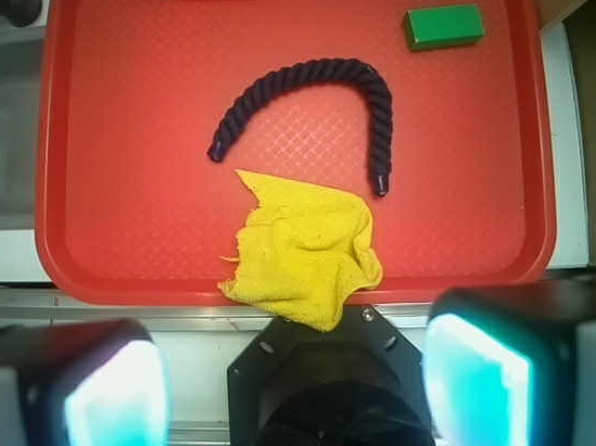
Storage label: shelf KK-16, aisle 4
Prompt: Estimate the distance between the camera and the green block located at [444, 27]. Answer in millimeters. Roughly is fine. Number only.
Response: 286

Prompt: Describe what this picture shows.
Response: A red tray holds a dark twisted rope, a crumpled yellow cloth and a green block, with parts of a gripper visible at the bottom of the view.

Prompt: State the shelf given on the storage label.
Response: Shelf KK-16

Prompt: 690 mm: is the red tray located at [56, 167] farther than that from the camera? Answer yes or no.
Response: no

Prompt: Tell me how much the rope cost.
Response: Can't tell from the photo.

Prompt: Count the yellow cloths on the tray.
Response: There is one yellow cloth.

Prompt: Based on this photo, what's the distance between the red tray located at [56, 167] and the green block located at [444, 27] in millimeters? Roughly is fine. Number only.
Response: 342

